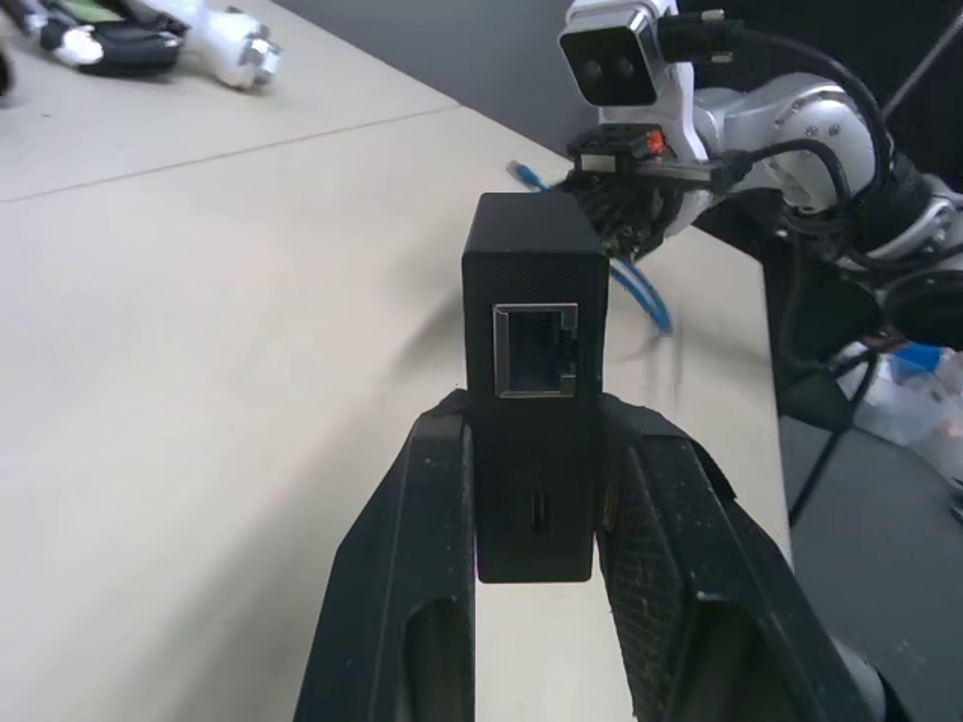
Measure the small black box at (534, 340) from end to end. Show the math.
Actual size ≈ 6.6 cm
Edges: (534, 194), (534, 581)
Size in the image = 581 − 194 = 387 px
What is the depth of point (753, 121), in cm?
32.2
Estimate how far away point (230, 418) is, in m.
0.220
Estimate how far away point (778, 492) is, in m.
0.338
